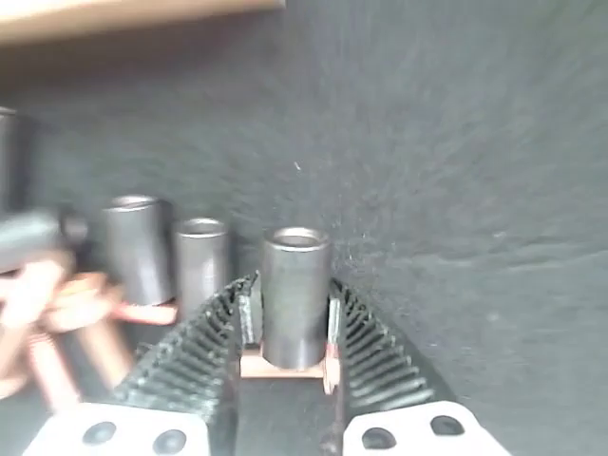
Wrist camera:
> what is distance of the upright sleeve near (296, 267) to the camera
(in cm) Answer in a sentence.
Looking through the camera, the upright sleeve near (296, 267) is about 11.5 centimetres away.
> From the camera, how far is the spot at pixel (58, 193) in cm? Answer in a sentence.
The spot at pixel (58, 193) appears at a camera distance of 15.4 centimetres.
> How far away from the viewer does the spot at pixel (238, 247) sit in cm? Answer in a sentence.
The depth of the spot at pixel (238, 247) is 16.0 centimetres.
> Check which of the spot at pixel (268, 47) and the spot at pixel (465, 287) is farther from the camera. Answer in a sentence.
In this photo, of the spot at pixel (268, 47) and the spot at pixel (465, 287), the more distant one is the spot at pixel (465, 287).
> Compute the depth of the spot at pixel (122, 125) in camera coordinates. (in cm) Answer in a sentence.
The spot at pixel (122, 125) is at a depth of 14.6 centimetres.
> Give me the range from the camera to the spot at pixel (483, 157). (in cm) Answer in a sentence.
Relative to the camera, the spot at pixel (483, 157) sits at a depth of 14.5 centimetres.
